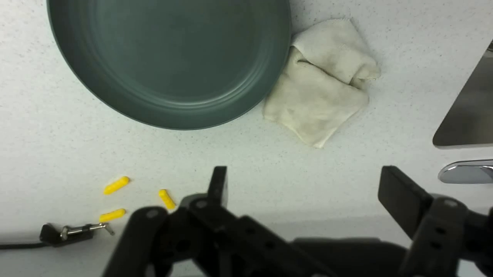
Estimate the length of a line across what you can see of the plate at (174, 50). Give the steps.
Actual size ≈ 25.7 cm
Edges: (68, 65), (285, 65)
Size in pixels = 285 − 68 = 217 px
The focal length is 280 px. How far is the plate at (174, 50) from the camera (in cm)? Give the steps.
Depth = focal length × actual size / size in pixels = 280 × 25.7 / 217 = 33.2 cm
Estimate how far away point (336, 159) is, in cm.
51.5
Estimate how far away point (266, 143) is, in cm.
47.2
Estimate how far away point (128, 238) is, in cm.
9.5
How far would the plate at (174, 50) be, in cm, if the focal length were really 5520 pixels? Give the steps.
Depth = focal length × actual size / size in pixels = 5520 × 25.7 / 217 = 653.8 cm
